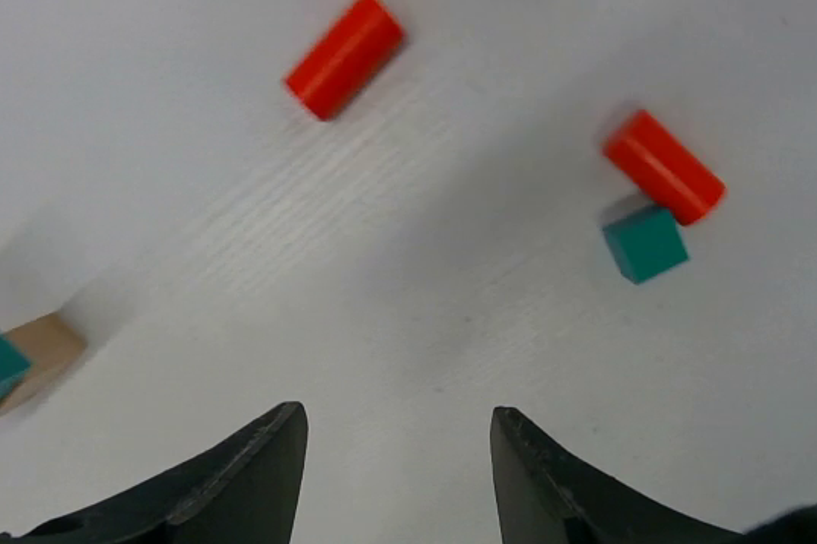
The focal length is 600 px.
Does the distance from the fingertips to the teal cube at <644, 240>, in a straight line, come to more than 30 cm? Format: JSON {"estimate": false}
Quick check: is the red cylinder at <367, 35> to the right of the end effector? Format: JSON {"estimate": false}
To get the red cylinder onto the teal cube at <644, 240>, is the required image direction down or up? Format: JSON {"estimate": "down"}
